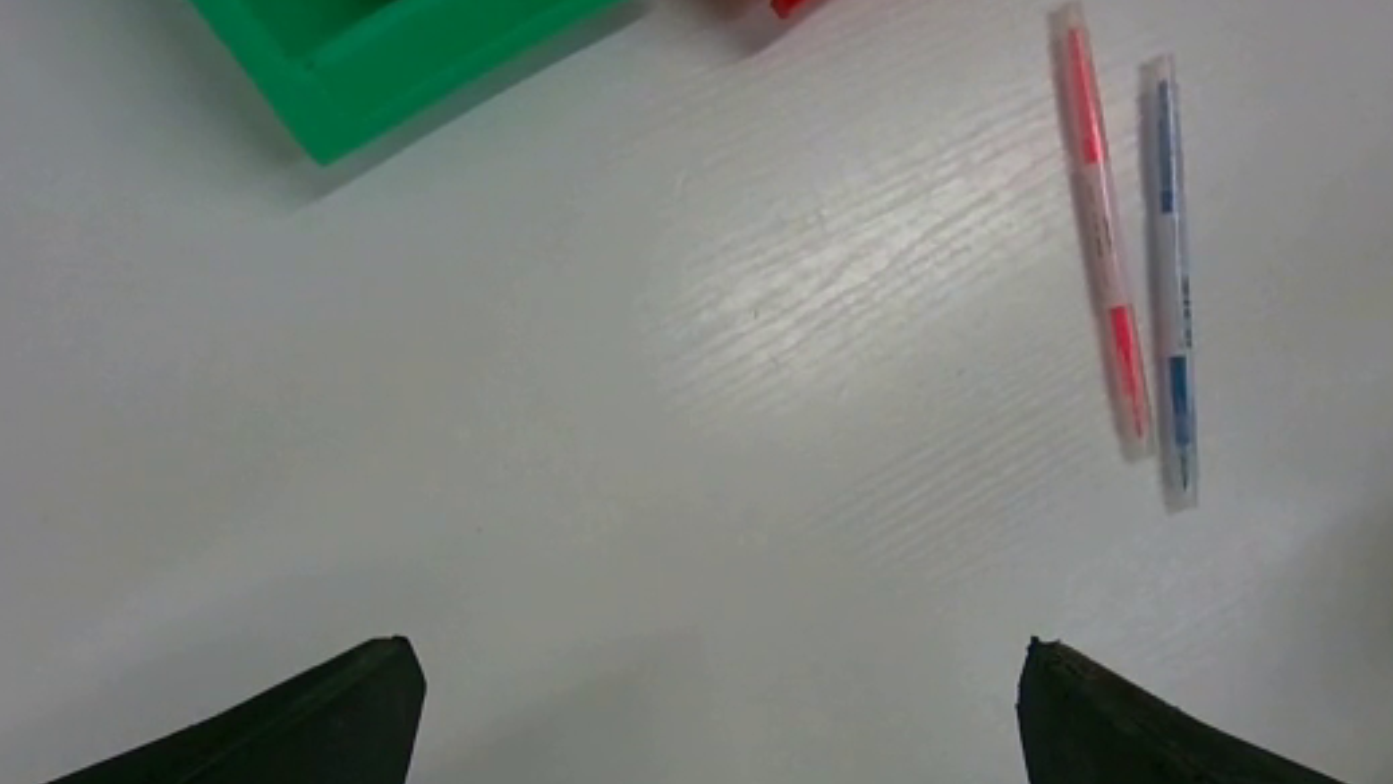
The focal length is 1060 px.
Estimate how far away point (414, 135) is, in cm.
32.3
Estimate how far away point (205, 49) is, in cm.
31.2
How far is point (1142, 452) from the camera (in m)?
0.367
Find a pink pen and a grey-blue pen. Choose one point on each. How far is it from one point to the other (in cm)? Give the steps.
Pink pen: pixel (1077, 79), depth ≈ 35.2 cm
Grey-blue pen: pixel (1171, 291), depth ≈ 36.2 cm
Difference across the image ≈ 7.8 cm
Depth difference = 36.2 - 35.2 = 1.0 cm
Distance = sqrt(difference across the image^2 + depth difference^2) = sqrt(7.8^2 + 1.0^2) = 7.9 cm
